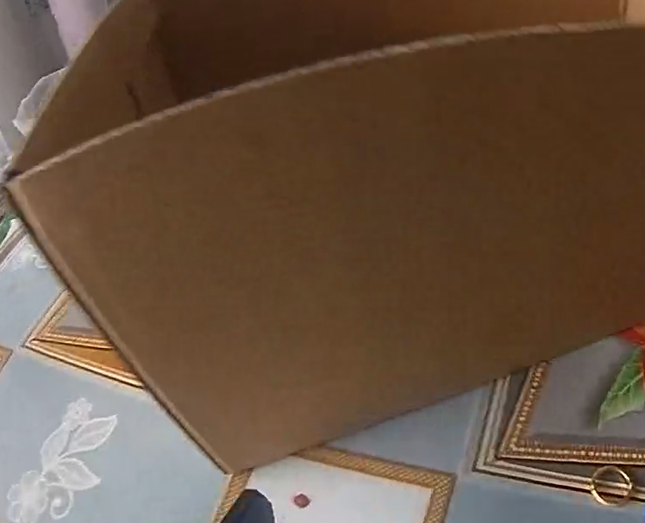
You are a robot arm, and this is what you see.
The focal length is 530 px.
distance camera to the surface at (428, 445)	0.155 meters
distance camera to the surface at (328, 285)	0.118 meters
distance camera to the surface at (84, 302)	0.106 meters
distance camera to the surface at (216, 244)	0.104 meters
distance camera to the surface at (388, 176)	0.101 meters
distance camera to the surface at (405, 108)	0.092 meters
